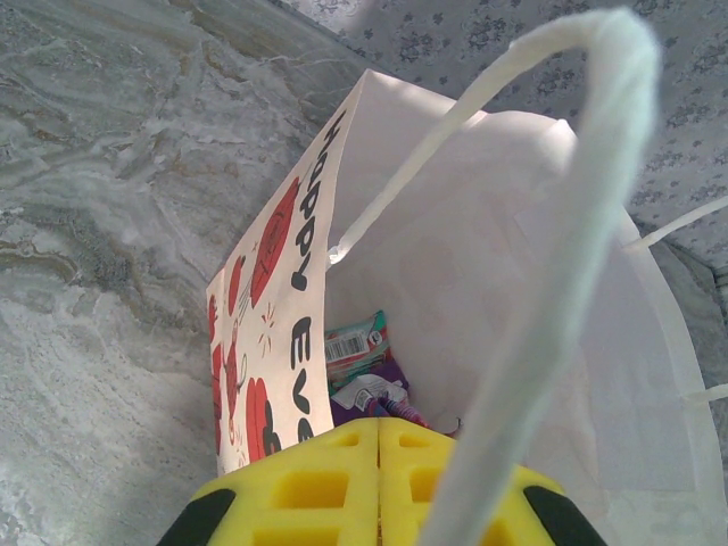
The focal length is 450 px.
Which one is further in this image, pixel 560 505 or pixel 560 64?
pixel 560 64

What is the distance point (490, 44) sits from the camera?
0.539m

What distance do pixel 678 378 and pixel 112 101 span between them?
0.442 metres

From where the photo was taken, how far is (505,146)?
0.212 m

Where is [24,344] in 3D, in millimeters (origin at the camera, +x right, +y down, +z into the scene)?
(-228, 47, 292)

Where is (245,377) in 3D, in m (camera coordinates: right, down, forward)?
(-0.051, 0.042, 0.183)

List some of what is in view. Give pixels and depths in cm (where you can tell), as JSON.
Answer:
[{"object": "purple snack", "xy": [381, 391]}, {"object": "teal snack", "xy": [360, 342], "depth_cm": 33.8}]

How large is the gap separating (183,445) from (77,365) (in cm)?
9.1

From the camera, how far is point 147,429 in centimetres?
31.0

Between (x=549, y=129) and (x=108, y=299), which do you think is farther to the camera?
(x=108, y=299)

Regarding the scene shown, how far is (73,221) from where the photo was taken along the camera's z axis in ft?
1.084

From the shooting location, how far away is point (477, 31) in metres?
0.525

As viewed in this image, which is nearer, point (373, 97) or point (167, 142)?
point (373, 97)

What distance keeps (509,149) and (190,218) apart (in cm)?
27.2

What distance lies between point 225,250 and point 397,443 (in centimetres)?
33.4

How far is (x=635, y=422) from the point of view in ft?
0.662

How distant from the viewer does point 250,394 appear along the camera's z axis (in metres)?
0.173

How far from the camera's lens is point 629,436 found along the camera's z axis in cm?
20.1
